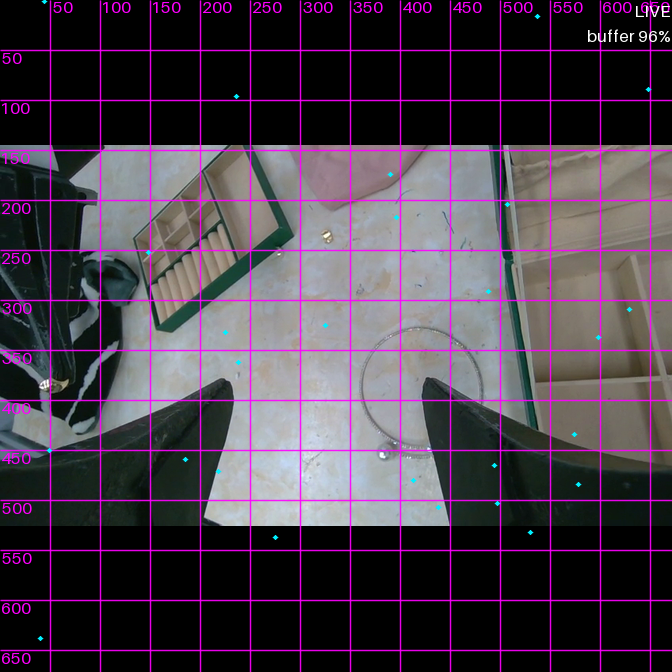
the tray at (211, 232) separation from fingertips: 339 mm
